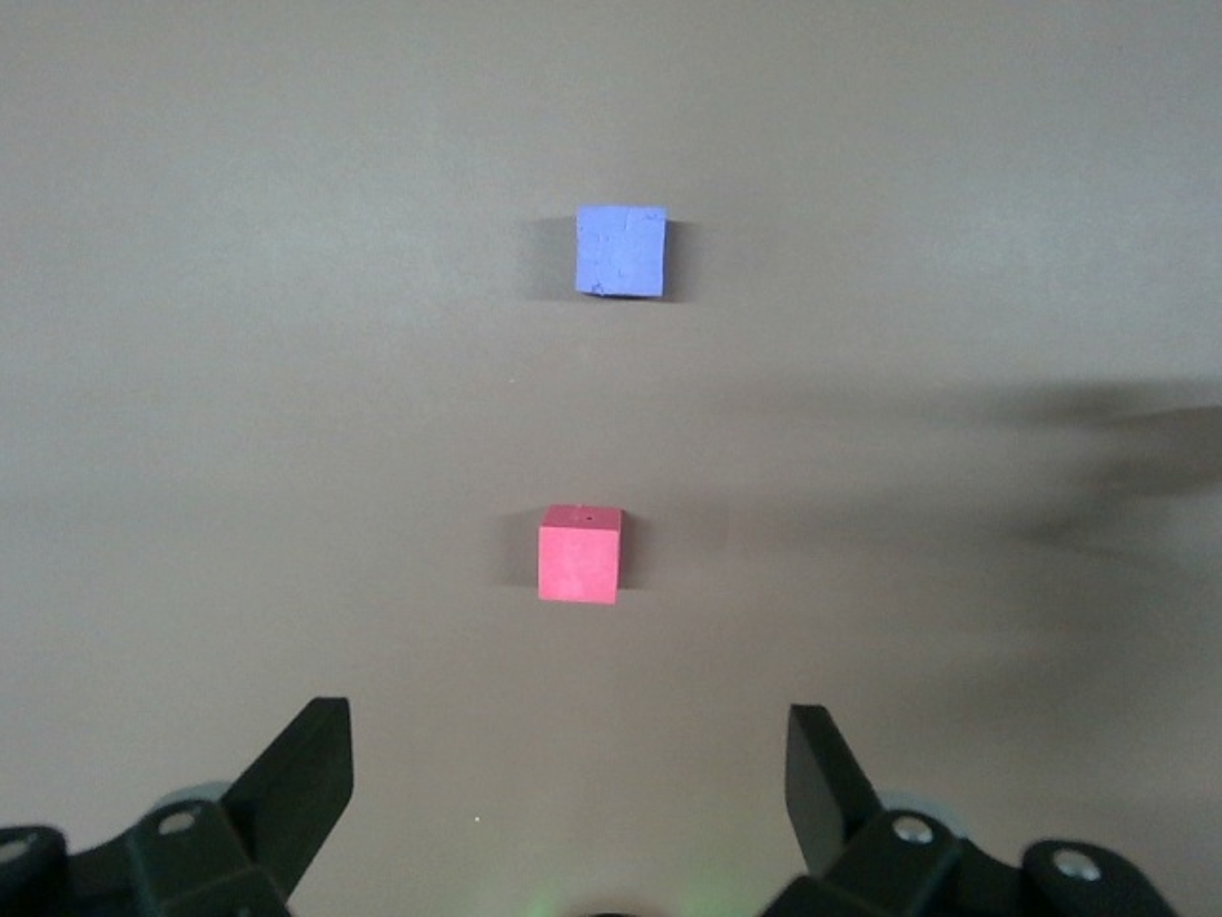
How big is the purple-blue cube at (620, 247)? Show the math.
True size ≈ 5.9 cm
Edge pixels: (618, 294), (622, 206)
Apparent size = sqrt((622 - 618)^2 + (294 - 206)^2) = 88 px
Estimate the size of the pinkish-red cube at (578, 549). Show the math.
True size ≈ 7.4 cm
Edge pixels: (576, 600), (581, 506)
Apparent size = sqrt((581 - 576)^2 + (600 - 506)^2) = 94 px
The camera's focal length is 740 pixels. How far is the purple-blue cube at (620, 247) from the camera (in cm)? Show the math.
Distance from the camera = focal length * true size / apparent size = 740 * 5.9 / 88 = 49.6 cm
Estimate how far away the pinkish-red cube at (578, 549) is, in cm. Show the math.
Distance from the camera = focal length * true size / apparent size = 740 * 7.4 / 94 = 58.3 cm
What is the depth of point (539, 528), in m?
0.557
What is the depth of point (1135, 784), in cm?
64.5
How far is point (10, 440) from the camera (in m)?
0.610
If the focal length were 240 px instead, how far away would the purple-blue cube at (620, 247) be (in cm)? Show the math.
Distance from the camera = focal length * true size / apparent size = 240 * 5.9 / 88 = 16.1 cm
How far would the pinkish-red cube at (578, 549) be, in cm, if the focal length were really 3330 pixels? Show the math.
Distance from the camera = focal length * true size / apparent size = 3330 * 7.4 / 94 = 262.1 cm
